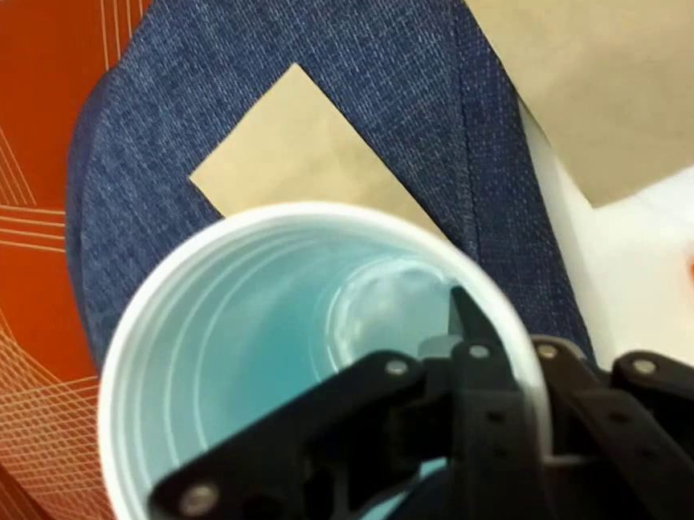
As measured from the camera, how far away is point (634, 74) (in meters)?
0.291

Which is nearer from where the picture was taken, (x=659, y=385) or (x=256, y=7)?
(x=659, y=385)

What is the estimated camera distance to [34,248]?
2.605 feet

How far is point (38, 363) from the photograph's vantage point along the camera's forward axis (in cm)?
84.8

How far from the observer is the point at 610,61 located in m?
0.293

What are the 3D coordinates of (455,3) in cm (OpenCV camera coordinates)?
(5.7, -13.6, 31.0)

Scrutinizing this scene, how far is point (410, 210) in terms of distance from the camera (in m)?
0.349

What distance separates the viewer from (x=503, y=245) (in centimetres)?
33.2

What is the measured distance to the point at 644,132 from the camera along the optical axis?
0.978 ft

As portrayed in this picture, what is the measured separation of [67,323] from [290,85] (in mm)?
602

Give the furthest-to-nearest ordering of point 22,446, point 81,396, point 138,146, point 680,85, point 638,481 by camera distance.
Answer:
point 22,446
point 81,396
point 138,146
point 680,85
point 638,481

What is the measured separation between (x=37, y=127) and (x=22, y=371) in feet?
1.161

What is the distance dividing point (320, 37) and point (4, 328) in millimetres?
726

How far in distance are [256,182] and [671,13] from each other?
0.806ft

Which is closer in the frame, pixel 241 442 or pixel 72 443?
pixel 241 442

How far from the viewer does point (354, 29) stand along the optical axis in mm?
336

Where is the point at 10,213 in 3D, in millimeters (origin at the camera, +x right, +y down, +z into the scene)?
(-440, -61, 791)

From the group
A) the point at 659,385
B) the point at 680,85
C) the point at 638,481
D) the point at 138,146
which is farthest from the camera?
the point at 138,146

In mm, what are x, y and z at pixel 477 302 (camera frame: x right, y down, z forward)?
(34, 11, 151)

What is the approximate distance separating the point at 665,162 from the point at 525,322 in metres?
0.114

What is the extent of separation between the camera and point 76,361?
2.709ft

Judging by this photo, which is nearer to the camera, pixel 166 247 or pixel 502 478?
pixel 502 478

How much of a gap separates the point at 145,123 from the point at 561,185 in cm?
26.6
